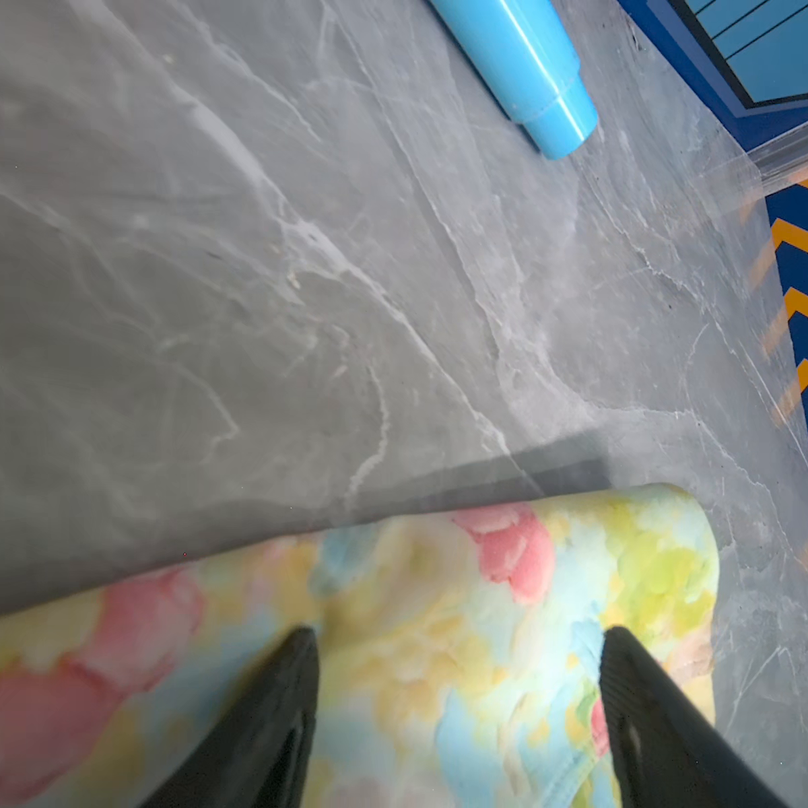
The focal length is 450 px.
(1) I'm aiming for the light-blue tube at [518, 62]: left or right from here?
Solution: Pretty sure it's right.
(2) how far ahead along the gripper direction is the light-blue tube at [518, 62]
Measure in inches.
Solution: Approx. 4.9 in.
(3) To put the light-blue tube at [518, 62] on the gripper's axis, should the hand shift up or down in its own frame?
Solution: Move up.
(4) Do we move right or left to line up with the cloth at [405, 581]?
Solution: Pretty sure it's left.
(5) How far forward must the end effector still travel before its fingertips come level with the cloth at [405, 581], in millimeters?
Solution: Roughly 15 mm.
